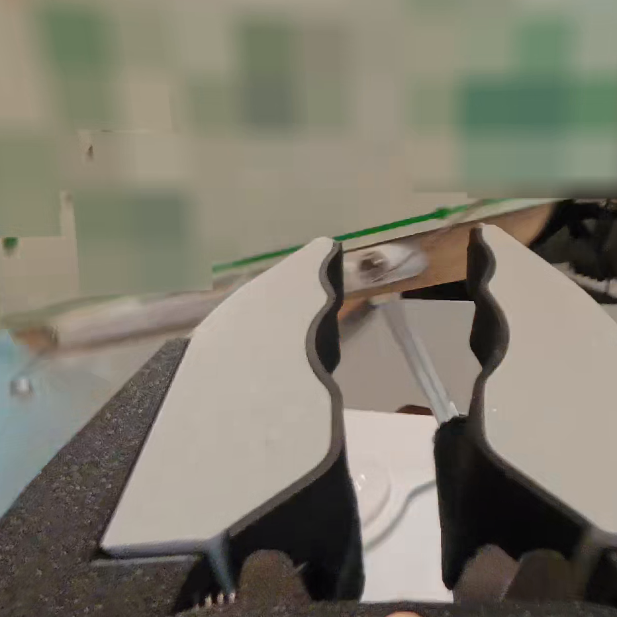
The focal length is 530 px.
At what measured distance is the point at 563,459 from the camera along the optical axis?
0.221ft

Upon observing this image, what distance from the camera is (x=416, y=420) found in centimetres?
38.0

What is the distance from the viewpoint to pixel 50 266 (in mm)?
301

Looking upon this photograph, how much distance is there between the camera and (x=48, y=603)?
0.215 feet

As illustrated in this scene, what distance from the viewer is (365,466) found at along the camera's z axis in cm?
35.3

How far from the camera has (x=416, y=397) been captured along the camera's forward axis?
0.414m

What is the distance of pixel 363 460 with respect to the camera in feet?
1.185

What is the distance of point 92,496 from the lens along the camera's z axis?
0.248ft
